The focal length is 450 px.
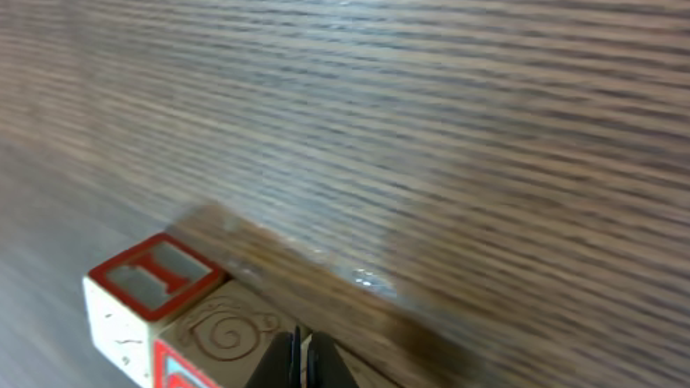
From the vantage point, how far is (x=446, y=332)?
4.09 inches

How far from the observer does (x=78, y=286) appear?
0.652 feet

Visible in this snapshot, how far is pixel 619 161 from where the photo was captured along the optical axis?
7.5 cm

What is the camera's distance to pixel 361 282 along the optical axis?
111 millimetres

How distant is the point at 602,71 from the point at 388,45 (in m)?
0.035

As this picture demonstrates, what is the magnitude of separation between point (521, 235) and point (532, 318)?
1.8 centimetres

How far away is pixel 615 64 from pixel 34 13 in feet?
0.545

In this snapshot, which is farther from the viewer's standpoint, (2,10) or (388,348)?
(2,10)

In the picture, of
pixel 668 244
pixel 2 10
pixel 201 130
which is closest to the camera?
pixel 668 244

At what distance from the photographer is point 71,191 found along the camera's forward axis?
0.557 feet

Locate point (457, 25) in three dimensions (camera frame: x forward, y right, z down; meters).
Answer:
(0.079, 0.019, -0.029)

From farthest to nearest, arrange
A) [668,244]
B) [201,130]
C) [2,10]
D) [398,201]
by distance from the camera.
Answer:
[2,10] → [201,130] → [398,201] → [668,244]

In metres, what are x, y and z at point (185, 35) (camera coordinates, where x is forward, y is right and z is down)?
(0.111, -0.041, -0.040)

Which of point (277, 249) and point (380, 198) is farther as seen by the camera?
point (277, 249)

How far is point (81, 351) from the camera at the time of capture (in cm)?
22.7

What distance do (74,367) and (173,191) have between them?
0.175 m

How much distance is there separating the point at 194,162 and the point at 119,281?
4.0 centimetres

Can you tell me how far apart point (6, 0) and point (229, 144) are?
0.109m

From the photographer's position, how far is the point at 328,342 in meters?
0.086

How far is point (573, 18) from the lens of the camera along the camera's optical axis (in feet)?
0.233

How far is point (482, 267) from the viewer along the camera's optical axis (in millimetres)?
94

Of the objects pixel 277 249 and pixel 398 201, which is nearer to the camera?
pixel 398 201

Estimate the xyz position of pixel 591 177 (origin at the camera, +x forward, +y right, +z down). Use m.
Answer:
(0.078, 0.040, -0.003)
